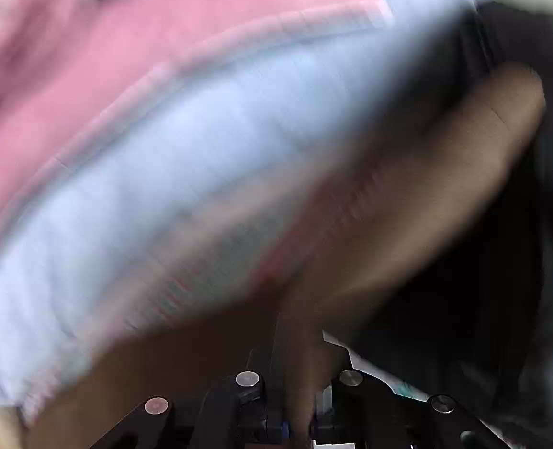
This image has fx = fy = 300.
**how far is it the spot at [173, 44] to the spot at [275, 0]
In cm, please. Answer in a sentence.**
Going straight from the spot at [173, 44] to the spot at [275, 0] covers 7.7 cm.

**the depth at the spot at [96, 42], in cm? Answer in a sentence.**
In camera coordinates, the spot at [96, 42] has a depth of 16.6 cm.

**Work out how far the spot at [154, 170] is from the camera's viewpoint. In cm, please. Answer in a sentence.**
The range from the camera to the spot at [154, 170] is 20.8 cm.

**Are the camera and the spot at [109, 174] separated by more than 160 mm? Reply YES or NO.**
YES

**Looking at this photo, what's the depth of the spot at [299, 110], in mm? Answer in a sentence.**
The camera is separated from the spot at [299, 110] by 205 mm.

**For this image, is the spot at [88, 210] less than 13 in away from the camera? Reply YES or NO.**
YES

